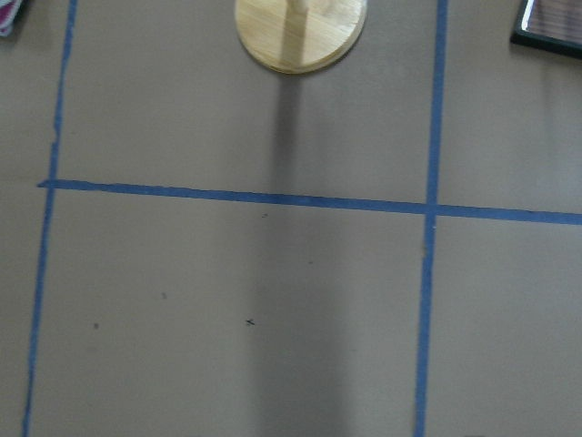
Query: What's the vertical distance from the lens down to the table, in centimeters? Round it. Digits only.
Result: 41
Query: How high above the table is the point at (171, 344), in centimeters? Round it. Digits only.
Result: 0
